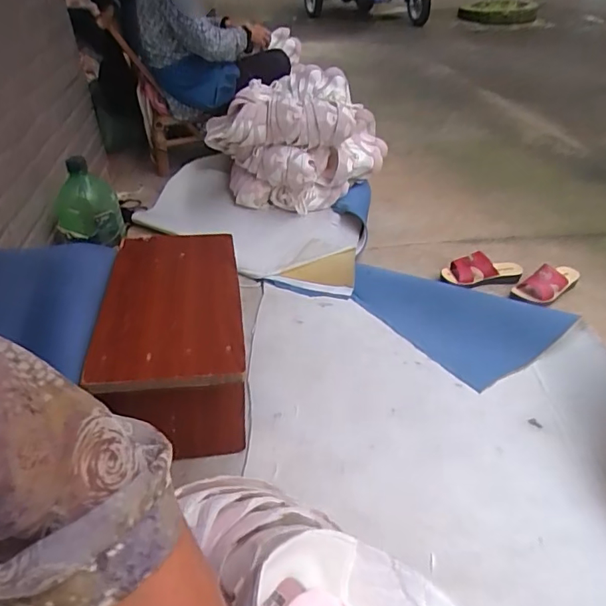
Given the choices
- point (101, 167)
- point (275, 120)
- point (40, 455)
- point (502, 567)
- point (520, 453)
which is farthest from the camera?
point (101, 167)

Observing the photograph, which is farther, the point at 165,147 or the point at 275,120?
the point at 165,147

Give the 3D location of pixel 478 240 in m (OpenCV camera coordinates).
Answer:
(0.531, -0.191, 1.550)

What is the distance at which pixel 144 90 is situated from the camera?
5.906ft

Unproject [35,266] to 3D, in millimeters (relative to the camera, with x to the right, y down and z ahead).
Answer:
(-524, -72, 978)

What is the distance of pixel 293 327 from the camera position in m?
1.236

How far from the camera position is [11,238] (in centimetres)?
109.5

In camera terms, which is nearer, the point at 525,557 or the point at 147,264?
the point at 525,557

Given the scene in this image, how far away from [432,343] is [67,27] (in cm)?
139.1

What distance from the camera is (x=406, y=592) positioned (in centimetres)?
46.8

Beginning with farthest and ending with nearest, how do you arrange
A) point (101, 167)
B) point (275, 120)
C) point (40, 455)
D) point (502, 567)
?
point (101, 167)
point (275, 120)
point (502, 567)
point (40, 455)

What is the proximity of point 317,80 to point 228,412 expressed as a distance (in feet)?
3.963

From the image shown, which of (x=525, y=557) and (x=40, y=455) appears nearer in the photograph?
(x=40, y=455)

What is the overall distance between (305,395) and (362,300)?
1.227 feet

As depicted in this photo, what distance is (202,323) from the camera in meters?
0.878

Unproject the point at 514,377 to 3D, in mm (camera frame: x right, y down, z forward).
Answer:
(448, 157, 1092)

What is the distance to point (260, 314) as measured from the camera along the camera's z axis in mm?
1270

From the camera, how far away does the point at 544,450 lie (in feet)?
3.132

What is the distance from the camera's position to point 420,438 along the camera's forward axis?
3.172 feet

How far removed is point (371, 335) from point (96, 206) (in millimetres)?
760

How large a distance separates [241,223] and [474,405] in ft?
3.224

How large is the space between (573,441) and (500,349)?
27.1cm

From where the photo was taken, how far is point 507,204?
5.672ft
